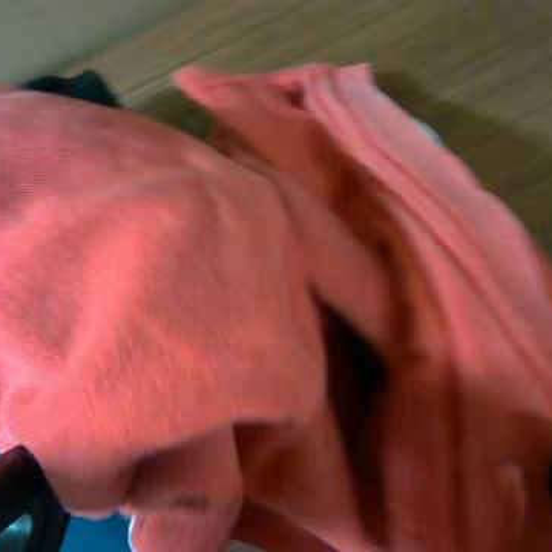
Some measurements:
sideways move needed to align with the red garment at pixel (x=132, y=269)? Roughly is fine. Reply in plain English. About 0.04 metres left.
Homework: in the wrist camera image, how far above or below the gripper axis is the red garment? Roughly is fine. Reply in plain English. 0.03 metres up relative to the gripper axis.
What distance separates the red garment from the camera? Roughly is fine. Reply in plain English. Around 0.09 metres.
